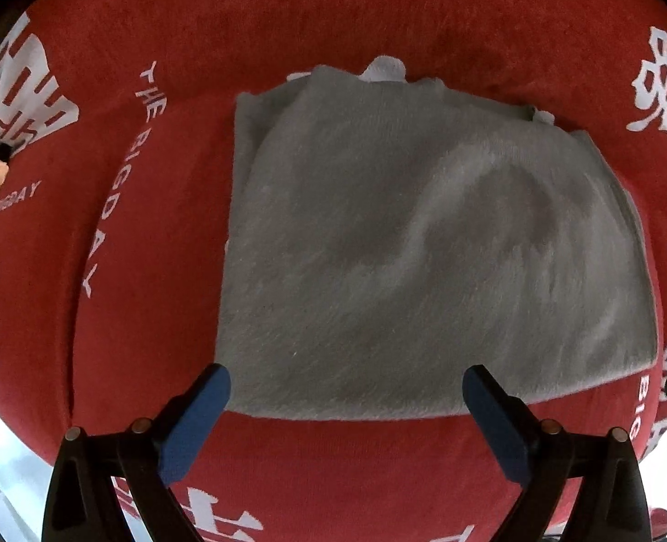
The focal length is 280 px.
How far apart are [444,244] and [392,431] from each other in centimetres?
13.4

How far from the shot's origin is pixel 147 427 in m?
0.06

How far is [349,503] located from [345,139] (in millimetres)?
268

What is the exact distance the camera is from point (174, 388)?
0.553ft

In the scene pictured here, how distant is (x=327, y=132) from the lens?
0.655 ft

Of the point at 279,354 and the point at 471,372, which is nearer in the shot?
the point at 471,372

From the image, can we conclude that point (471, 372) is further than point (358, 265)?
No

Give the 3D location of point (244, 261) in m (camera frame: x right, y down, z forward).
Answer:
(-0.058, -0.007, 0.176)

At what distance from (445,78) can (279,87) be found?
0.17m

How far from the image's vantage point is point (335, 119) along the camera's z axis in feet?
0.66

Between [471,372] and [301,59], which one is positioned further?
[301,59]

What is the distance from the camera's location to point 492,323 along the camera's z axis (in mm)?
172

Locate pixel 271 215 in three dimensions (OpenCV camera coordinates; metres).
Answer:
(-0.042, -0.037, 0.185)

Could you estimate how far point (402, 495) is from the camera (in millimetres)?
149

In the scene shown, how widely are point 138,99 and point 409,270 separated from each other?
37.9 centimetres

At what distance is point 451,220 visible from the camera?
0.19 meters

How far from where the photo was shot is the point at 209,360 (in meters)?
0.17
